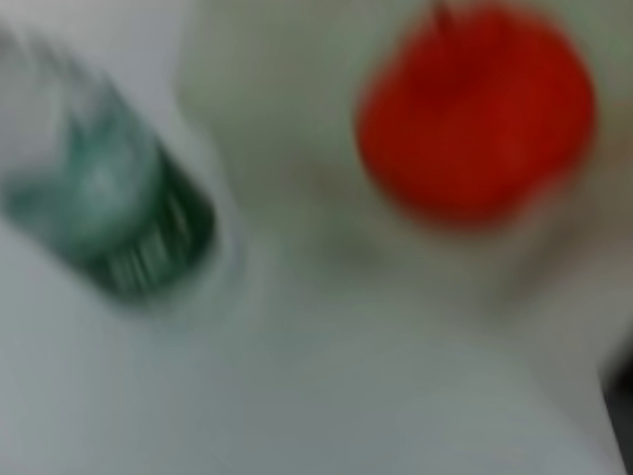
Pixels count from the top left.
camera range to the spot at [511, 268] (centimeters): 39.2
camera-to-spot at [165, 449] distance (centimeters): 40.1
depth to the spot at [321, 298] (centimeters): 41.1
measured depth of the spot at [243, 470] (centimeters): 38.7
